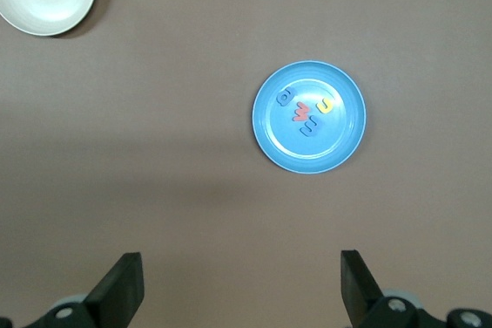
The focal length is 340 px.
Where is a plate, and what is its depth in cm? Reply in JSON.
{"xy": [308, 105], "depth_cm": 60.4}
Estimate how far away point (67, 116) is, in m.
0.632
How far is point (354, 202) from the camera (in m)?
0.620
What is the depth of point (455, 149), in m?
0.601
